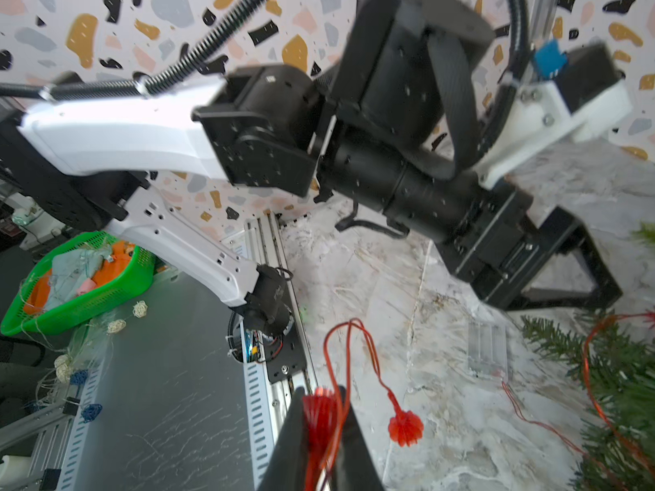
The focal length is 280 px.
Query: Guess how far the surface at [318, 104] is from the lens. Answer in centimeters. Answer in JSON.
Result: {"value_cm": 20.0}
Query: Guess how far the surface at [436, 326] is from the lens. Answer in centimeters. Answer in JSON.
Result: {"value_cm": 46.6}
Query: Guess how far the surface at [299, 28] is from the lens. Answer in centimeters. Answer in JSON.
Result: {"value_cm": 51.8}
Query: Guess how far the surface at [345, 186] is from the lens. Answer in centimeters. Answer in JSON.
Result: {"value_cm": 20.2}
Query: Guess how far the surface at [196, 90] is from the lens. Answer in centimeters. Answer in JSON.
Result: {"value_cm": 18.9}
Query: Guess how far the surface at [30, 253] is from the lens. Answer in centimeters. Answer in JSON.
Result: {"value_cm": 99.2}
